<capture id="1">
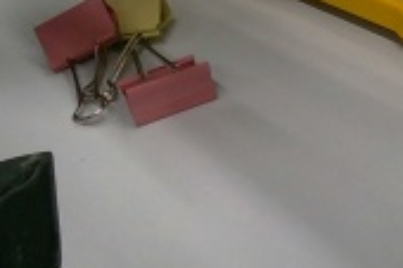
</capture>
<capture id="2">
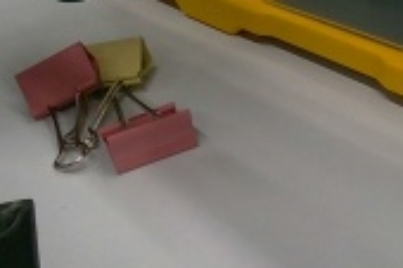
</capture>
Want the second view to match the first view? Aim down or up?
down
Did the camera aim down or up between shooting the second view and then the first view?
down
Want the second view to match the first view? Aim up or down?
down
